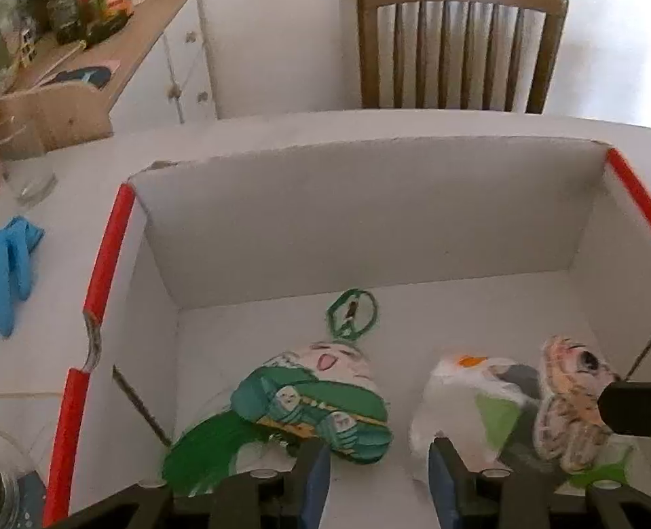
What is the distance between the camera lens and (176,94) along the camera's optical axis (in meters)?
0.812

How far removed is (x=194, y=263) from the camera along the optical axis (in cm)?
30.2

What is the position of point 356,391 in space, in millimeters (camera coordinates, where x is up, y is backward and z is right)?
(-60, -236, 14)

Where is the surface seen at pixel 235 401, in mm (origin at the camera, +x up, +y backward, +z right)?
(-67, -245, -46)

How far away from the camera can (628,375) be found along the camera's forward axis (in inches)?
9.96

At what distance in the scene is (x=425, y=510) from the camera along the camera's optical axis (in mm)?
226

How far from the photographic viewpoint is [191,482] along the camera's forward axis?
240 millimetres

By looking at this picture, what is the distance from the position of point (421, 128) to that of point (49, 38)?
747 mm

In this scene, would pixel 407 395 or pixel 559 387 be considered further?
pixel 407 395

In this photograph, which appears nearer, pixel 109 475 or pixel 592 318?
pixel 109 475

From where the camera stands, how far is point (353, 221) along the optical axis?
0.292 meters

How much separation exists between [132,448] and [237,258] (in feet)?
0.433

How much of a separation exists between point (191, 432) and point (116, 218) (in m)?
0.119

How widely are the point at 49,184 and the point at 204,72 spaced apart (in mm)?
658

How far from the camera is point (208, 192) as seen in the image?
272mm

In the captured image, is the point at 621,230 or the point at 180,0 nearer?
the point at 621,230

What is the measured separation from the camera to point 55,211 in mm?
431

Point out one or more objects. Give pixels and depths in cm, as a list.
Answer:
- white plastic bag (455, 399): 22.3 cm
- green-haired plush doll (310, 401): 23.2 cm
- wooden chair (455, 45): 101.6 cm
